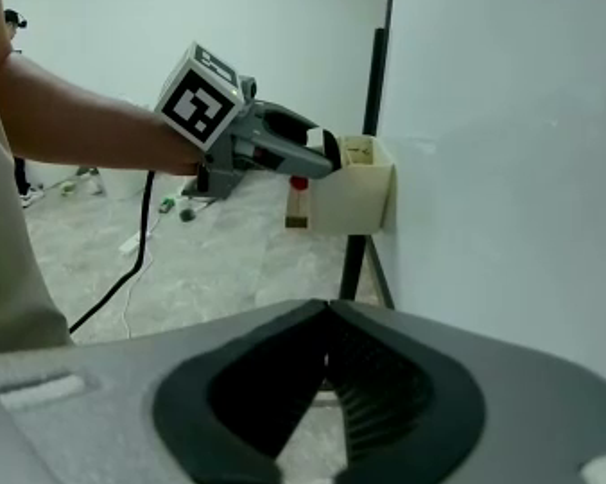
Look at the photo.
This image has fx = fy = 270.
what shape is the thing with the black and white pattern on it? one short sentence It's a cube, tilted so a couple of its patterned faces show.
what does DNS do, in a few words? Translates domain names to IP addresses
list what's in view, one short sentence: A gripper's jaws up close, an arm with a second gripper carrying a marker cube, a cream box on a whiteboard-like panel, a black cable, and part of another person in the background.
Depth reading at the cream holder box at pixel (368, 190)? Its depth is about 31.6 cm.
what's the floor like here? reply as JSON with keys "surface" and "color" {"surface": "smooth floor with a marbled look", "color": "grey"}
